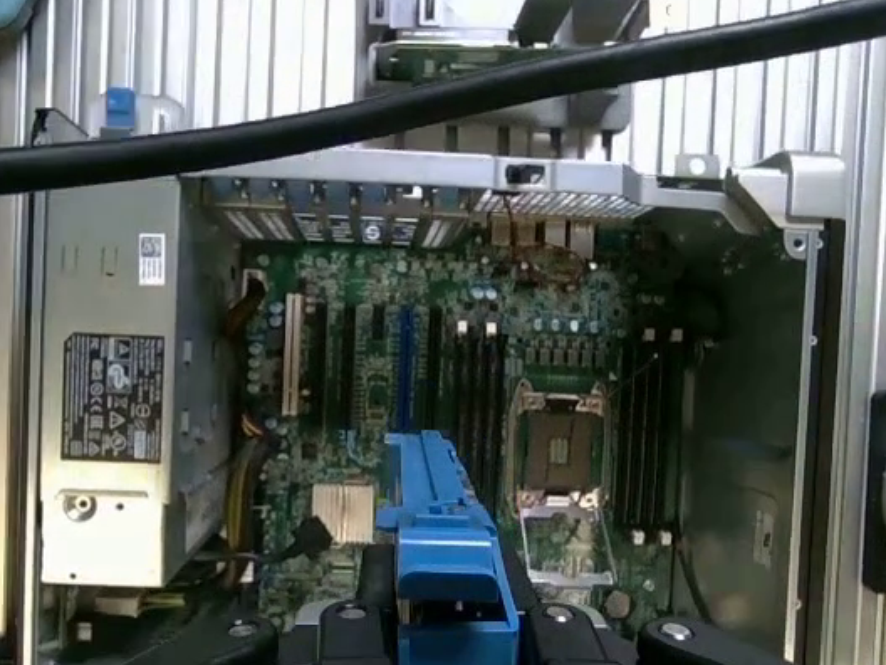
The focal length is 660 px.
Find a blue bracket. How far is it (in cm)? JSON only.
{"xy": [458, 657], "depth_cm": 11.1}
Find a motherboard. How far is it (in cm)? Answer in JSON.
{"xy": [536, 351], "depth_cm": 48.7}
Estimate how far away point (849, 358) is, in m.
0.517
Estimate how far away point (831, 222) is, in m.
0.339
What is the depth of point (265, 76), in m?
0.490
